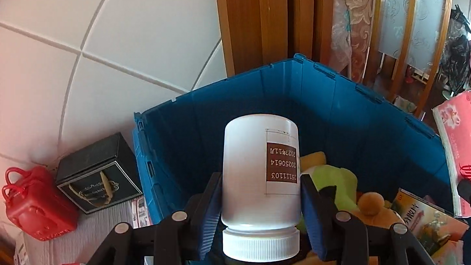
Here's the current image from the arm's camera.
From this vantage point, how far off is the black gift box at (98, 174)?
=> approx. 38.8 cm
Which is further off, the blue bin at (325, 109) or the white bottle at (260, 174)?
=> the blue bin
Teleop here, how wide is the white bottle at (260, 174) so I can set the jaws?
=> approx. 4.3 cm
